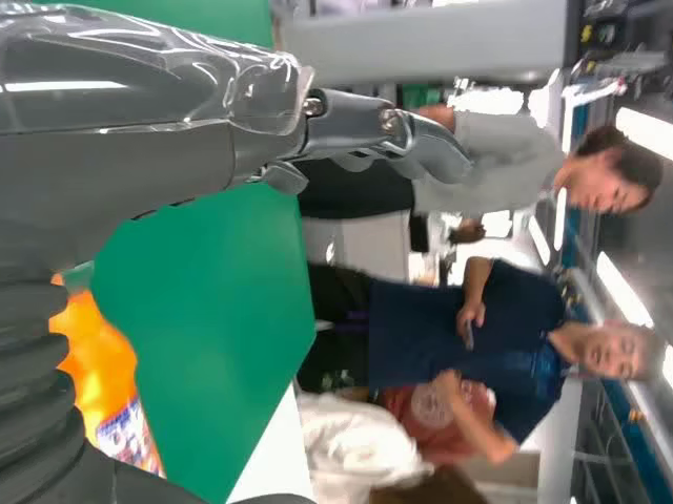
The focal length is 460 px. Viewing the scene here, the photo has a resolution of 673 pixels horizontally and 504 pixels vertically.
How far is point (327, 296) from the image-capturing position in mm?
1490

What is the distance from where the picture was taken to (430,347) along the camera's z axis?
55.69 inches

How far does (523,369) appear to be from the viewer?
136.2 cm

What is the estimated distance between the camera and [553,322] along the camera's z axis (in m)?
1.386

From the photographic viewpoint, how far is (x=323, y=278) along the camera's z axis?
4.927ft

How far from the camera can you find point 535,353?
1366mm

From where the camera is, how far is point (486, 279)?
1438mm

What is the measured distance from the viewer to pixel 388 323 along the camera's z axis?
1.446 m

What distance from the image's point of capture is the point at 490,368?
4.545 ft
